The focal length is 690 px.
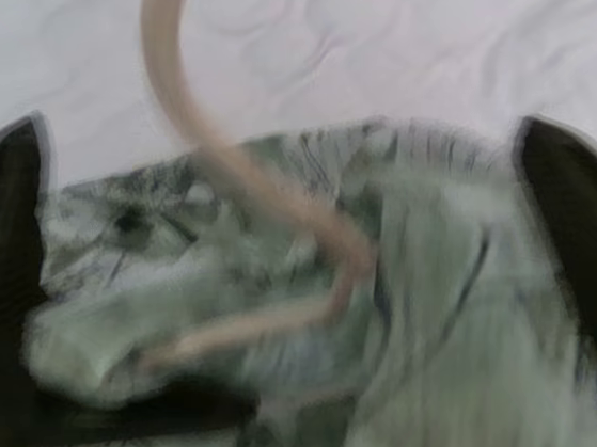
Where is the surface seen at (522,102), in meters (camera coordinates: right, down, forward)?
(0.166, -0.091, 0.525)

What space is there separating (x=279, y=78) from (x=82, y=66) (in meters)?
0.168

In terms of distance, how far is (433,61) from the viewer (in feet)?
1.784

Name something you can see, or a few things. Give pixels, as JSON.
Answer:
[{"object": "blurred hanger", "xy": [162, 34]}]

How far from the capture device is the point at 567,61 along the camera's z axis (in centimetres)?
53.3

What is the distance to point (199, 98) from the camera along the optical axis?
21.46 inches

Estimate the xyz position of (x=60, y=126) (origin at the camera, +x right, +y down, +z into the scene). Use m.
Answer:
(-0.195, -0.079, 0.545)

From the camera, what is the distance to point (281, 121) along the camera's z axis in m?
0.535

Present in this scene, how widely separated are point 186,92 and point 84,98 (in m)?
0.086

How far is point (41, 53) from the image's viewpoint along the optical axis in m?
0.567

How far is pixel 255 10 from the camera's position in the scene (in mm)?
570

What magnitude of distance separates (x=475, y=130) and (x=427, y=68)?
64 mm

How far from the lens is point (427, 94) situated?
53.4 centimetres

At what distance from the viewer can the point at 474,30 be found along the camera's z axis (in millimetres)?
550

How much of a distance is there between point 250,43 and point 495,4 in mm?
199
